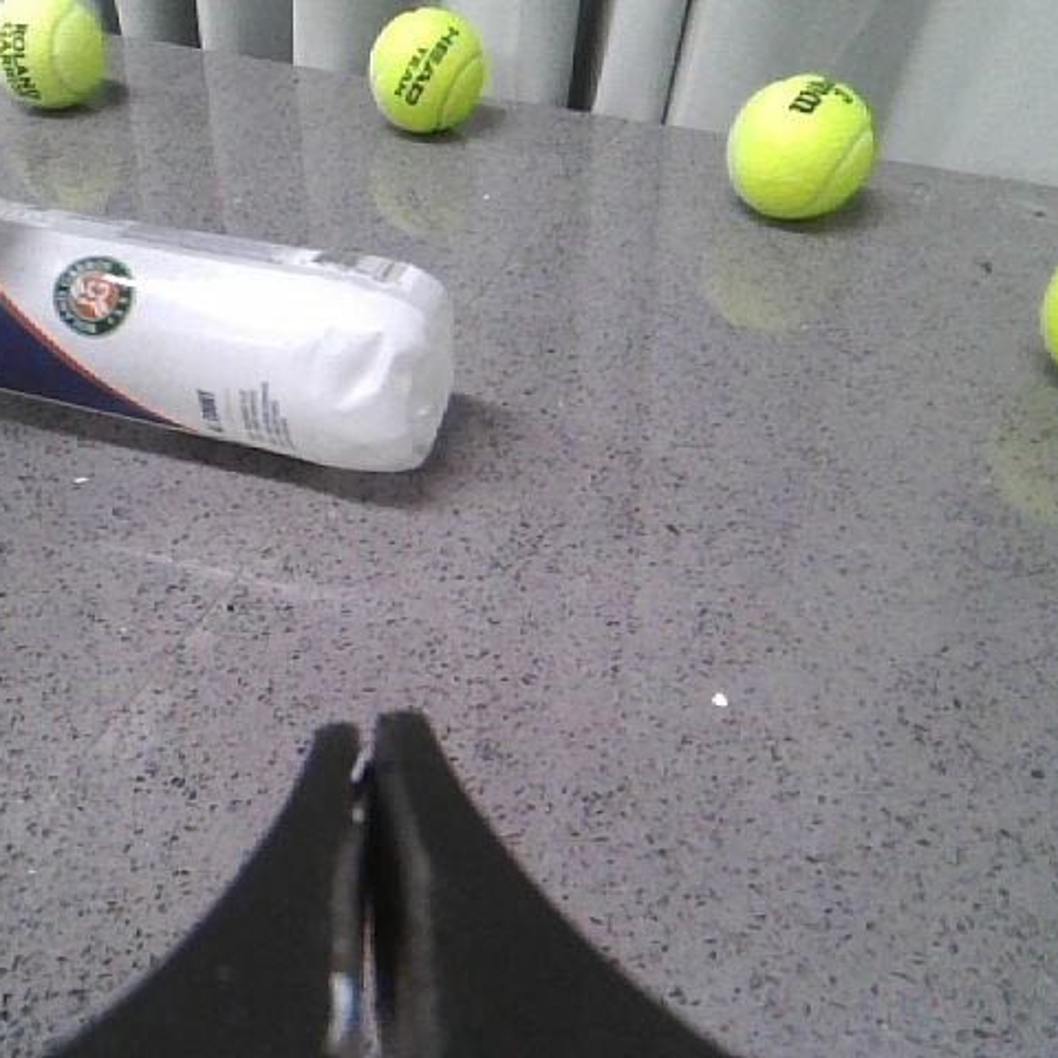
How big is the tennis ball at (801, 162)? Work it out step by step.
Actual size ~ 6.4 cm
Endpoints: (801, 76), (801, 217)
Apparent size = 217 - 76 = 141 px
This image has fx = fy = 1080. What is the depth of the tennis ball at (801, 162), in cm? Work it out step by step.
Distance = focal length * actual size / apparent size = 1080 * 6.4 / 141 = 49.0 cm
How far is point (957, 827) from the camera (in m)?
0.281
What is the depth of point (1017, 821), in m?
0.283
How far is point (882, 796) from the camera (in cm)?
28.8
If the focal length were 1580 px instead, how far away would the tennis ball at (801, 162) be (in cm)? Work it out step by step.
Distance = focal length * actual size / apparent size = 1580 * 6.4 / 141 = 71.7 cm
